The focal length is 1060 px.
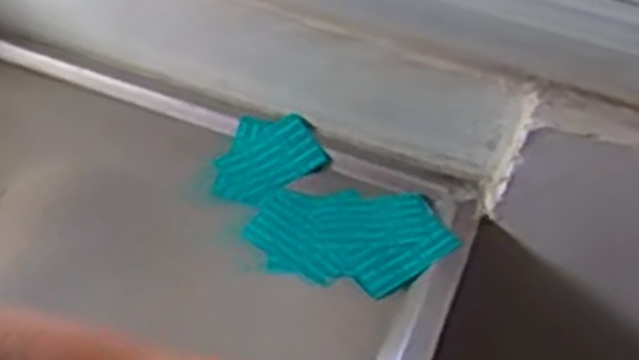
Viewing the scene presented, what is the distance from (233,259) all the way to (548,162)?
236 millimetres

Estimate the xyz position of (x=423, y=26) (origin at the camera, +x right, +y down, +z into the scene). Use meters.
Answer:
(0.071, -0.108, 0.761)

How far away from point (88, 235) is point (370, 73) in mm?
248

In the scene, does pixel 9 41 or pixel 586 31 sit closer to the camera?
pixel 586 31

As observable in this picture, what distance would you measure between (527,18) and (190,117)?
0.28m

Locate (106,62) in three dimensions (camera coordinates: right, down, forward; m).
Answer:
(-0.181, -0.100, 0.890)

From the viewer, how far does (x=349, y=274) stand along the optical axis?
0.79 meters

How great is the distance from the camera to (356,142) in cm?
85.3

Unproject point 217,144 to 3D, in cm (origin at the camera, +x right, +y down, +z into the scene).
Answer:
(-8.3, -2.9, 85.8)

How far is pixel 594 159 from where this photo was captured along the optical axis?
0.75 m

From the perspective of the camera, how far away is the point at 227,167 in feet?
2.75

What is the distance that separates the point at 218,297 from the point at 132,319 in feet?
0.22

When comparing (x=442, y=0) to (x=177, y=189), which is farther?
(x=177, y=189)

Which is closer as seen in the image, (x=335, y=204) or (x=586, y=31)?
(x=586, y=31)

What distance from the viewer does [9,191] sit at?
80.9 cm

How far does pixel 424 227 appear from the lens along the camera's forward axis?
2.663ft

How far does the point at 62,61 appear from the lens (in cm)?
86.8

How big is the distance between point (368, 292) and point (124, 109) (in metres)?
0.25

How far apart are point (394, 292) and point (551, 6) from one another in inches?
8.90

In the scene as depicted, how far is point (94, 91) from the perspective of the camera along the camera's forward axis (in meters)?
0.86

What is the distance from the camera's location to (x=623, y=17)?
0.73m
